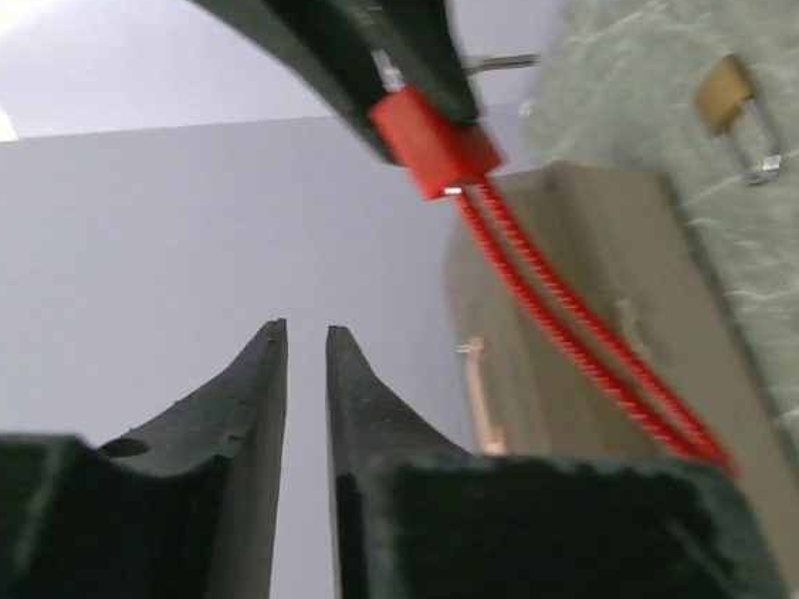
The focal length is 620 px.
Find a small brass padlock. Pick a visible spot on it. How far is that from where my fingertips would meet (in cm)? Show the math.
Where the fingertips would meet: at (309, 338), depth ≈ 14.9 cm
Small brass padlock: at (727, 102), depth ≈ 51.9 cm
Ahead = object depth - fingertip depth = 51.9 - 14.9 = 37.0 cm
Right of the fingertips ≈ 34.2 cm
Down from the fingertips ≈ -15.7 cm
Total distance = √(ahead² + right² + down²) = √(37.0² + 34.2² + (-15.7)²) = 52.8 cm
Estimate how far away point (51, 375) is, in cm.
85.1
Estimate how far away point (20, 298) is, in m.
0.913
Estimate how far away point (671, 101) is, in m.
0.620
